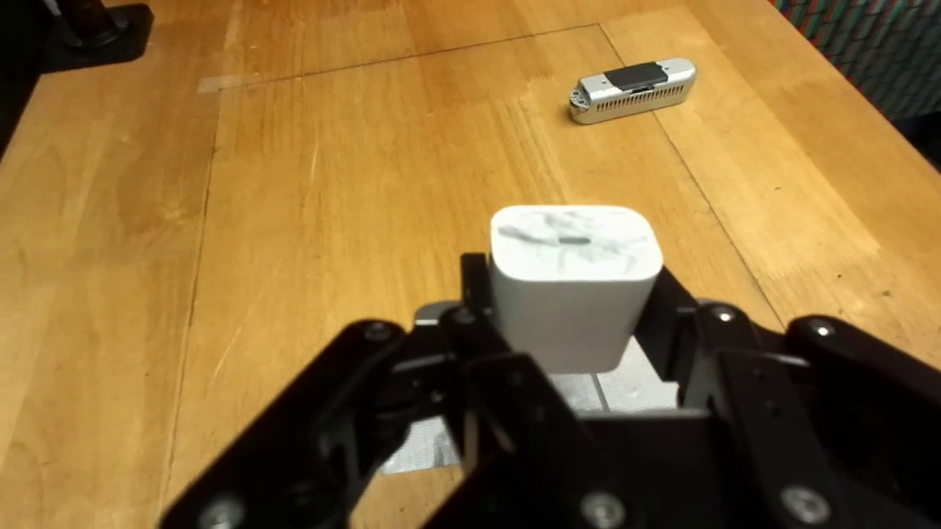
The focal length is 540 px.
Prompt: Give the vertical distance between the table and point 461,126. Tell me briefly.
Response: Point 461,126 is 0.0 inches above the table.

